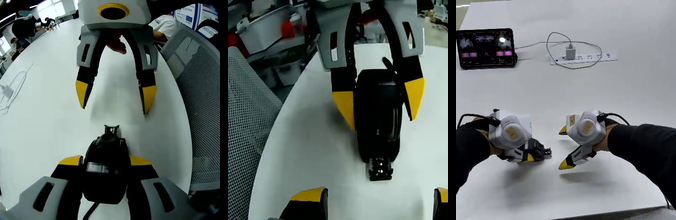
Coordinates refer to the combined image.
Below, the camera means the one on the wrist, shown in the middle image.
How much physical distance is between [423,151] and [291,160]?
0.551 feet

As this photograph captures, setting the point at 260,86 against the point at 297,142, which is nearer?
the point at 297,142

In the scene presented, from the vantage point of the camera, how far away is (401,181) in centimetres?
13.4

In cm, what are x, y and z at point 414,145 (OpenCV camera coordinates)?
(9.2, 4.4, 15.9)

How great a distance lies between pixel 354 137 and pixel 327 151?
4.1cm

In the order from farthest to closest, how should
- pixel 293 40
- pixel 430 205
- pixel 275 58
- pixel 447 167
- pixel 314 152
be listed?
pixel 275 58 → pixel 293 40 → pixel 314 152 → pixel 447 167 → pixel 430 205

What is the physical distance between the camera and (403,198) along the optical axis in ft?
0.394

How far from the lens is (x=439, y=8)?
241.4 cm

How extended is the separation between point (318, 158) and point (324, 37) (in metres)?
0.136

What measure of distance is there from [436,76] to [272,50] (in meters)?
1.194

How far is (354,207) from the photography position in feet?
0.417

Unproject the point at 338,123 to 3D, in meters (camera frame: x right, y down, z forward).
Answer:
(0.000, 0.019, 0.213)

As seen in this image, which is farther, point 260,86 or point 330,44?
point 260,86

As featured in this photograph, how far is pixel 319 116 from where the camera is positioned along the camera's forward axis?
229 mm

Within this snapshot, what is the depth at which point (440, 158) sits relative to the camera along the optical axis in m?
0.137

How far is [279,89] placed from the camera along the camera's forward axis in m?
1.570

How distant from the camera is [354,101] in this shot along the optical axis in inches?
5.65

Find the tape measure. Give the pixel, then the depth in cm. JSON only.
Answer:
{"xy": [379, 116], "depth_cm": 12.8}
